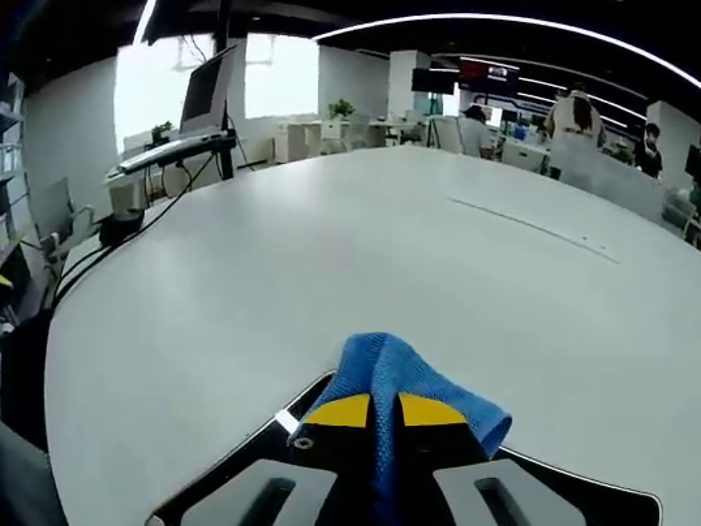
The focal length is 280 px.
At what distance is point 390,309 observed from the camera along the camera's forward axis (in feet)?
0.643

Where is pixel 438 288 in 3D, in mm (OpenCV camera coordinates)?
(72, 21, 216)

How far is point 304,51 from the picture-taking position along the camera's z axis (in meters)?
4.169

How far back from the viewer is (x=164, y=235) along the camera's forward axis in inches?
13.07

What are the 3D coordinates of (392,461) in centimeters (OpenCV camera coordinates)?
(1.3, 6.9, 7.6)

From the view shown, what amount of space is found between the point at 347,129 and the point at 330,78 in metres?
2.728

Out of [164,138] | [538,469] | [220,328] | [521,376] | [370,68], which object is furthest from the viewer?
[370,68]

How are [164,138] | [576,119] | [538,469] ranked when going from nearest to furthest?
[538,469] < [576,119] < [164,138]

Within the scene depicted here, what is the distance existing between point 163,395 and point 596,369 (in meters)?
0.291

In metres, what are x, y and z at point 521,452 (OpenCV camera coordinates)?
(0.084, 0.095, 0.092)

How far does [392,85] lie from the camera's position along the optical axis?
558.4cm

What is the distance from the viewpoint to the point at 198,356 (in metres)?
0.156

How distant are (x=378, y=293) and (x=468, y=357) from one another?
8.6cm

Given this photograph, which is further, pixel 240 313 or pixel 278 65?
pixel 278 65

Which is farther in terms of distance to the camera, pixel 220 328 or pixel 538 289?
pixel 538 289

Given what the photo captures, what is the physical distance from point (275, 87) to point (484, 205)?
5.144m

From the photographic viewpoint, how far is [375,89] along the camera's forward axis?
18.225 ft

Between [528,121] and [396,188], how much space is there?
19.485 ft

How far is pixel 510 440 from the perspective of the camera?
100 mm

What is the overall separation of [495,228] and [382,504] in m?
0.343

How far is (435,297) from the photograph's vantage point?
20.6 centimetres

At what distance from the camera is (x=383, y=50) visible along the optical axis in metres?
5.024
